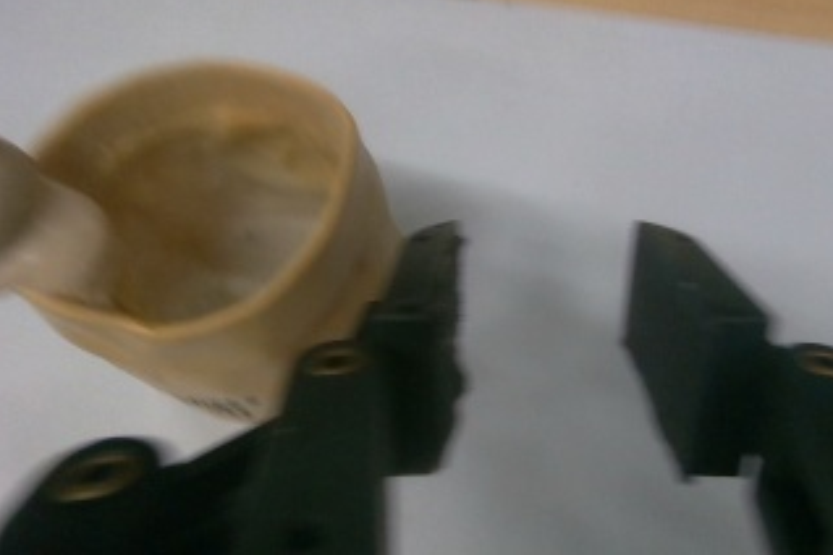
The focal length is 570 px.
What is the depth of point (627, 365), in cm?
16.4
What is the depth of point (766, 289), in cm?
17.1
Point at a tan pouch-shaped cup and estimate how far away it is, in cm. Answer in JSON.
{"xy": [213, 153], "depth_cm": 14.8}
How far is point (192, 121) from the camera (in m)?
0.14
